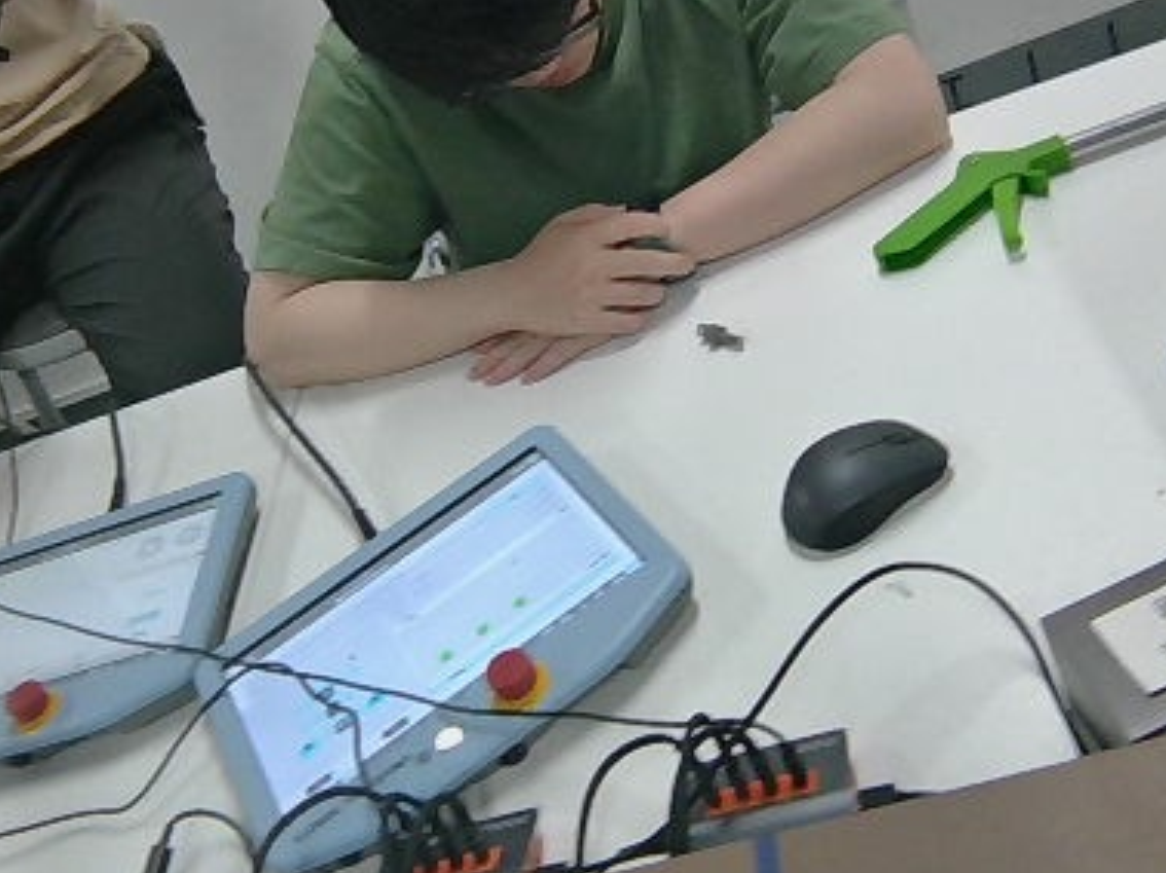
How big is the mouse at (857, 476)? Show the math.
Real size ≈ 9.9 cm
Edges: (788, 530), (917, 430)
Apparent size = √((917 - 788)² + (530 - 430)²) = 163 px
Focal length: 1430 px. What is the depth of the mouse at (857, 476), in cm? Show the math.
Depth = focal length × real size / apparent size = 1430 × 9.9 / 163 = 86.9 cm
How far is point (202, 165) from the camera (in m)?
1.651
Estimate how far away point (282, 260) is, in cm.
121.8
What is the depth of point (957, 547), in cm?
81.3
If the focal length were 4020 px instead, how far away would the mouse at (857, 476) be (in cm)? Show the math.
Depth = focal length × real size / apparent size = 4020 × 9.9 / 163 = 244.2 cm
